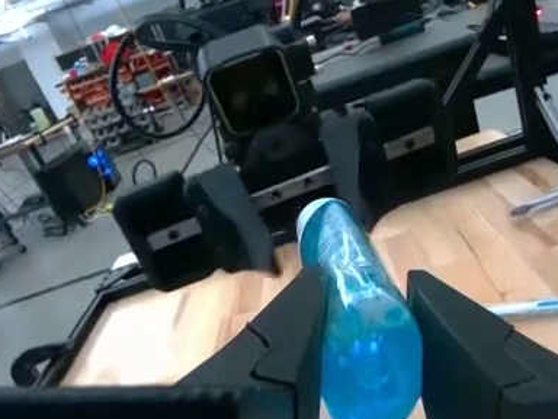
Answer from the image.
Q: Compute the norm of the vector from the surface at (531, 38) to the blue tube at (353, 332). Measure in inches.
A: 26.4 inches or so.
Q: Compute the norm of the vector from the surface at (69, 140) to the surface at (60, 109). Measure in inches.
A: 20.5 inches or so.
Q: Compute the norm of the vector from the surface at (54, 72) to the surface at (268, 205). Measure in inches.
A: 221.4 inches or so.
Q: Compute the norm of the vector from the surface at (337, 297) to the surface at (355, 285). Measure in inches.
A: 0.2 inches or so.
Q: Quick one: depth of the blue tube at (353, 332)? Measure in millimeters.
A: The blue tube at (353, 332) sits about 87 millimeters away.
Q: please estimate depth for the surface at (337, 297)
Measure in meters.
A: It's 0.096 meters away.
